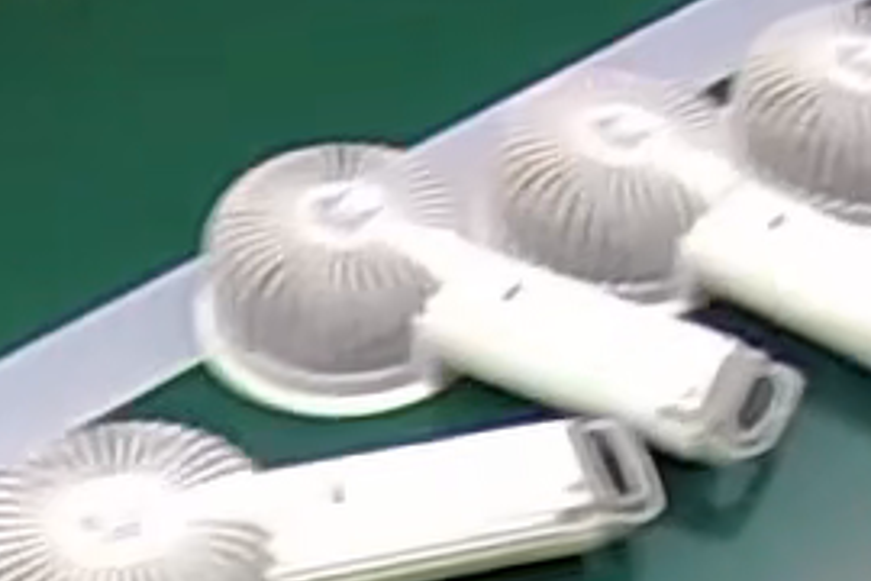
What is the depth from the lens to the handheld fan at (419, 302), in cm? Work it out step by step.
Opposite edges: (200, 297), (802, 378)
Real size across the line of sight ≈ 17.9 cm
Size in the image = √((802 − 200)² + (378 − 297)²) = 607 px
Focal length ≈ 1910 px
Depth = focal length × real size ÷ size in the image = 1910 × 17.9 ÷ 607 = 56.3 cm
